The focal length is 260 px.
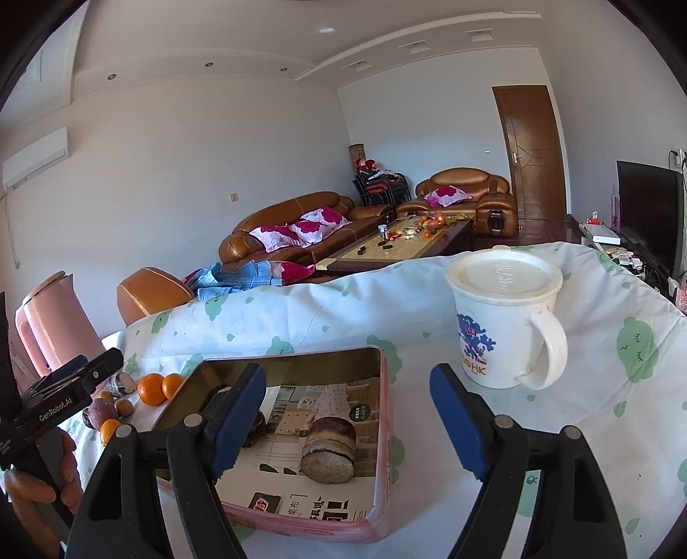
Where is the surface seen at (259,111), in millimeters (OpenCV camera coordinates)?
(-1146, -2452, 2734)

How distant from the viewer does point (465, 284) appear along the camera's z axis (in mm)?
182

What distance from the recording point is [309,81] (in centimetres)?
320.9

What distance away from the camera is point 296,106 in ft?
10.437

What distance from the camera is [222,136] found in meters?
2.417

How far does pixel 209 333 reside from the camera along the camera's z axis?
0.351 metres

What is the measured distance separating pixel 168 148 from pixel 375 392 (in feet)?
9.872

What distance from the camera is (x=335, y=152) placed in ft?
12.775

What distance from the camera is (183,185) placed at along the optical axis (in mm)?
2173

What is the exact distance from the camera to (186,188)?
221.6 cm

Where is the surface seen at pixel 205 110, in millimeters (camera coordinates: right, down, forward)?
(-1624, -2147, 2161)

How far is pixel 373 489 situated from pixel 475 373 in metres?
0.129

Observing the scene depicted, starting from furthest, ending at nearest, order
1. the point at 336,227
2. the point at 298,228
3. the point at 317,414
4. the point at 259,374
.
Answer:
the point at 336,227
the point at 298,228
the point at 317,414
the point at 259,374

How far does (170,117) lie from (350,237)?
2.482 m

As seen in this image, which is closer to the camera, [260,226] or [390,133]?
[260,226]

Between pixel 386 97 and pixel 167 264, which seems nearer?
pixel 167 264

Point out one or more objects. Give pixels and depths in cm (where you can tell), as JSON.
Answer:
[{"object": "pink-sided metal tray", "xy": [384, 434], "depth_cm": 14.1}, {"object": "dark round fruit", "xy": [253, 428]}, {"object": "white lidded mug", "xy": [505, 318], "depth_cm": 15.7}]

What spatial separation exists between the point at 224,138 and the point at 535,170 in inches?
167.24
